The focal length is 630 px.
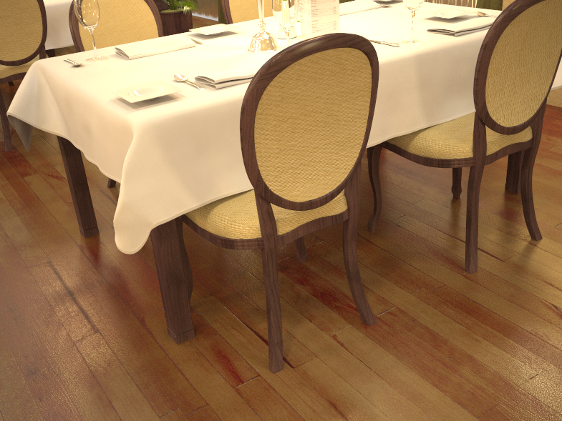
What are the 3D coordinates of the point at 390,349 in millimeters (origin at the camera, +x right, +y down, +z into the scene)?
(332, 423, 1923)

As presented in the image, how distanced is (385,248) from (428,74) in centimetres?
69

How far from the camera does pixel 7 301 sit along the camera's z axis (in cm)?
231

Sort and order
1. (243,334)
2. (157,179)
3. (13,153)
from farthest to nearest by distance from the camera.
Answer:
(13,153) > (243,334) > (157,179)

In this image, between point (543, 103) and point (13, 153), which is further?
point (13, 153)

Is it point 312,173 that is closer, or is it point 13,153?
point 312,173

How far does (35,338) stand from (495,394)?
4.76ft

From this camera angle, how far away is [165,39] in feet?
8.14

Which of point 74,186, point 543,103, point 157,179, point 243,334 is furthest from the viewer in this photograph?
point 74,186

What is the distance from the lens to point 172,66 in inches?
85.6

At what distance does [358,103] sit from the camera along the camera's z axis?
170 centimetres

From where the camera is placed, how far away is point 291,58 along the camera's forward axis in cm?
146

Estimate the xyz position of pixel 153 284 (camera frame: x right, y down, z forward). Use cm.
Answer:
(-47, 27, 235)

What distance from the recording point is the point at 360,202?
284cm

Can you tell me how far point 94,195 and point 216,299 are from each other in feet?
3.89

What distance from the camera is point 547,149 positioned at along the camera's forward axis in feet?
10.6

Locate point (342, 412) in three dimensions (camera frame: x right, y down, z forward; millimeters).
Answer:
(166, 545, 1707)

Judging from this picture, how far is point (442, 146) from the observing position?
2165 mm

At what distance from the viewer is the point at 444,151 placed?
2158 millimetres

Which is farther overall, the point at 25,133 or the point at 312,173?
the point at 25,133

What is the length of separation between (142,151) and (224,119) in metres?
0.27

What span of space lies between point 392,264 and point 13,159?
94.1 inches

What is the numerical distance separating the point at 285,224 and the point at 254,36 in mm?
866
